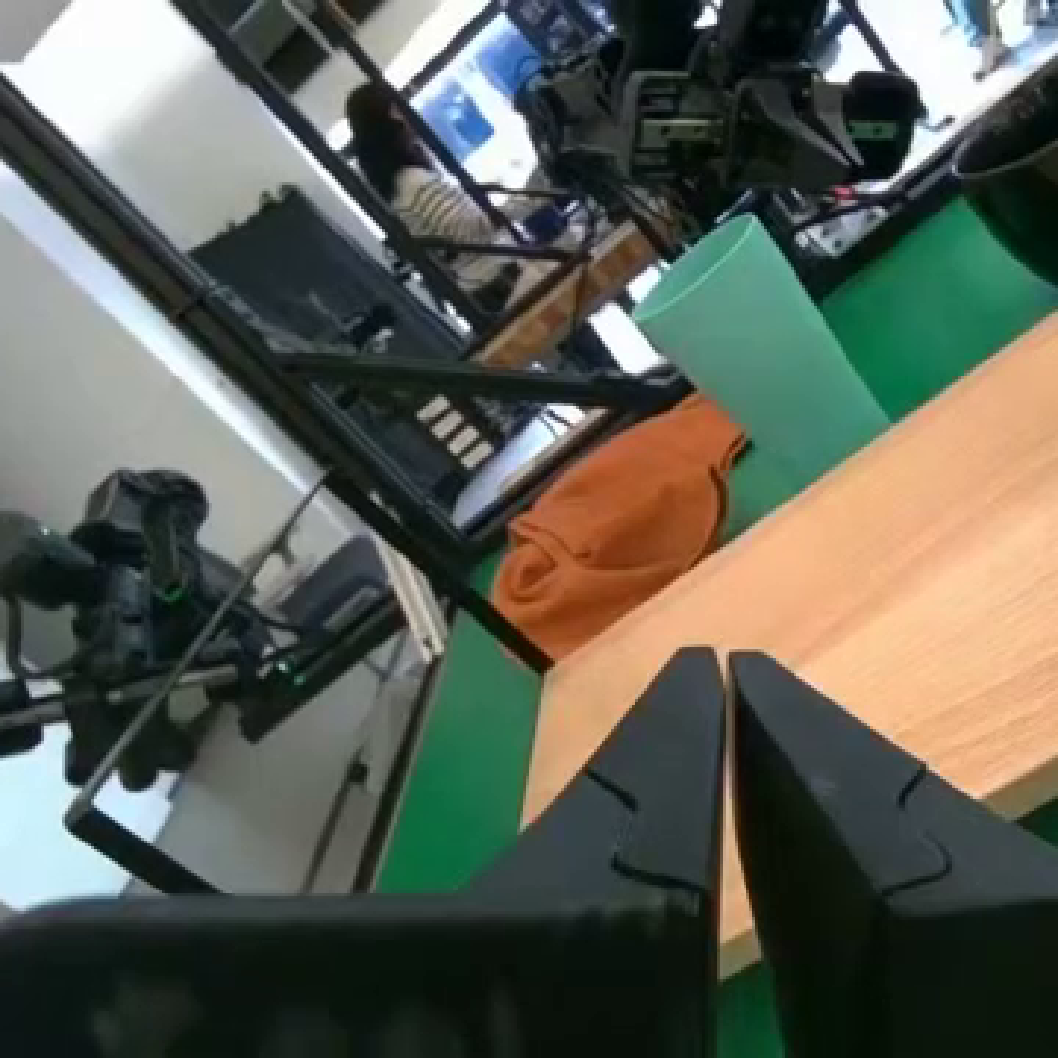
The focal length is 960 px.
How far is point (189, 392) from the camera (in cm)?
341.4
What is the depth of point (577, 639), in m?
0.504
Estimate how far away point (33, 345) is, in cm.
334.2
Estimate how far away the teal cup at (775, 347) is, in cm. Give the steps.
Physical size ≈ 6.1 cm
Opposite edges: (712, 395), (817, 316)
Apparent size = sqrt((817 - 712)^2 + (395 - 316)^2) = 131 px
Depth = focal length * physical size / apparent size = 960 * 6.1 / 131 = 44.7 cm
